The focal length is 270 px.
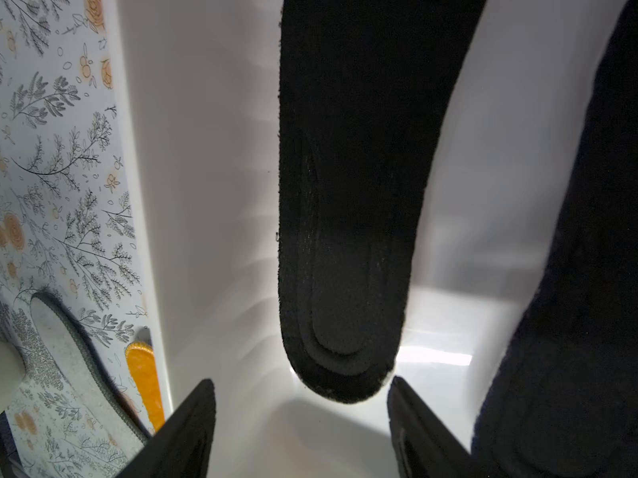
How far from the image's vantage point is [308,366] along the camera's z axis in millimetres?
144

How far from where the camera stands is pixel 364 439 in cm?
15.6

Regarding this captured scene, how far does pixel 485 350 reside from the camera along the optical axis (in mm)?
123

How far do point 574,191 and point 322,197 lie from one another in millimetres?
88

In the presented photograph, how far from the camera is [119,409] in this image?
0.249 m

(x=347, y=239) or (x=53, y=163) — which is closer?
(x=347, y=239)

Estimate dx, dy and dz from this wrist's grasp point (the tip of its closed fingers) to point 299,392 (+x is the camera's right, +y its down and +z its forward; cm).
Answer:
(-0.6, 3.7, 6.9)

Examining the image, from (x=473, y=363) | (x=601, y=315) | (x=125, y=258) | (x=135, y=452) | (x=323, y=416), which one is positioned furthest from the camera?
(x=135, y=452)

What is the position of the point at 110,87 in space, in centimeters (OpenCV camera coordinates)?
(-14.7, -9.9, 17.8)

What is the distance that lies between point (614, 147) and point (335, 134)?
89mm

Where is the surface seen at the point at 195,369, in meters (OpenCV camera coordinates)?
(-0.053, 0.052, 0.110)

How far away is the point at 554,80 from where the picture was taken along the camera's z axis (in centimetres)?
9.7

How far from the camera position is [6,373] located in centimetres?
31.1

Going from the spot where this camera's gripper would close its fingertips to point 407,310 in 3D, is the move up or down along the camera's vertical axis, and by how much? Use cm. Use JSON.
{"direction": "up", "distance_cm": 1.9}

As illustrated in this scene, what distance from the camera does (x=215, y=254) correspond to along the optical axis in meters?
0.113

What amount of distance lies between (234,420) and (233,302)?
0.194 ft

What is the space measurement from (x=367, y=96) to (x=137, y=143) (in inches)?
3.38

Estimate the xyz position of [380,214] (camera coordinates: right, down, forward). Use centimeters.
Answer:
(2.6, -1.0, 11.8)

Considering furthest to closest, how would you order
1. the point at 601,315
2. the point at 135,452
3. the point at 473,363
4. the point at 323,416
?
the point at 135,452 → the point at 323,416 → the point at 473,363 → the point at 601,315

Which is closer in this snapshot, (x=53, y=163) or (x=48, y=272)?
(x=53, y=163)

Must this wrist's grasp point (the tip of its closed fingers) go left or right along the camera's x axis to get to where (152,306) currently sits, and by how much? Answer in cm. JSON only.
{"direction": "left", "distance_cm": 5.4}

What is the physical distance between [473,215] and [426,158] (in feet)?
0.096

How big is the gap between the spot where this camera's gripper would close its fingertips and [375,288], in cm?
5.4

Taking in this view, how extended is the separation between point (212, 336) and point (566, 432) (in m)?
0.143

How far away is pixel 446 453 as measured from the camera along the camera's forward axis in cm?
6.2

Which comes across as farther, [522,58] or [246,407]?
[246,407]

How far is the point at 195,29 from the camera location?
93 mm
